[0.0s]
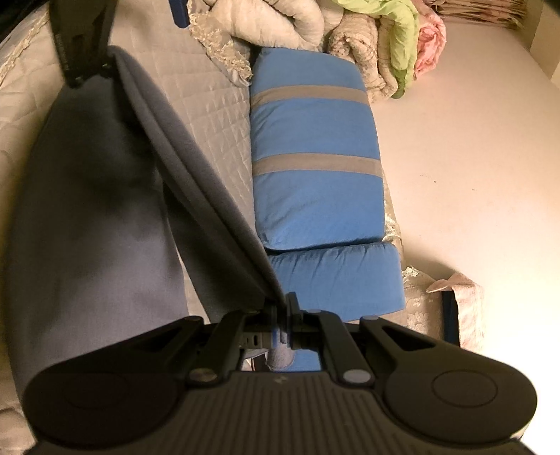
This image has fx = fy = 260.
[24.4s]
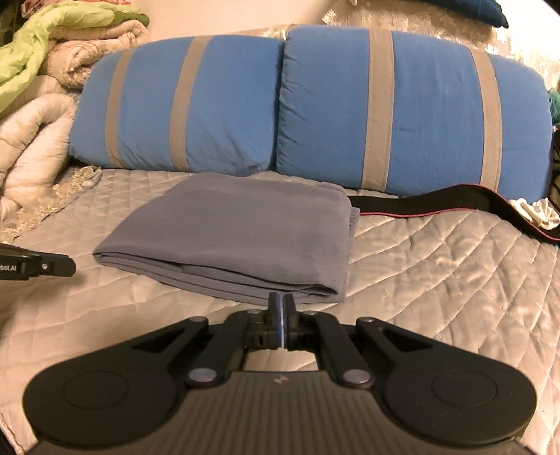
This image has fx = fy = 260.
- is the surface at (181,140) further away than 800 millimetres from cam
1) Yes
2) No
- 2
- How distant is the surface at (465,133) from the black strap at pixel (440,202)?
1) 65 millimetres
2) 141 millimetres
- 2
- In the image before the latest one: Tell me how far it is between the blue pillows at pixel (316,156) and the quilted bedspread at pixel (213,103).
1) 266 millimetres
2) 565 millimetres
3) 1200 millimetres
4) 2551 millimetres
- 1
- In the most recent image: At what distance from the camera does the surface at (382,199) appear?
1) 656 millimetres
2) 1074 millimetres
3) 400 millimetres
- 3
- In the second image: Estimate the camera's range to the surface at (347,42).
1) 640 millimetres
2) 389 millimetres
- 2
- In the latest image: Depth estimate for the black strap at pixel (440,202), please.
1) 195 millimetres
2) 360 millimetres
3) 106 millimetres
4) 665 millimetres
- 2
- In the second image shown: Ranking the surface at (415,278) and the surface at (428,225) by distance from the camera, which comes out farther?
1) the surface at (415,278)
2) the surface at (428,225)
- 2
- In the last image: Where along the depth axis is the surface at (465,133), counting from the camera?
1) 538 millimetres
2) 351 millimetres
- 2
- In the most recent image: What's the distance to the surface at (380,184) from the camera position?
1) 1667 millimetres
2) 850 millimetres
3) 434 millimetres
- 3
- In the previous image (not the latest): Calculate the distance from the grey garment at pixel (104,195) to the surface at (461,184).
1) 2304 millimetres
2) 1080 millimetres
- 2
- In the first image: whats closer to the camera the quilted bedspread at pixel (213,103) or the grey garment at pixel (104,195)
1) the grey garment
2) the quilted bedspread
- 1
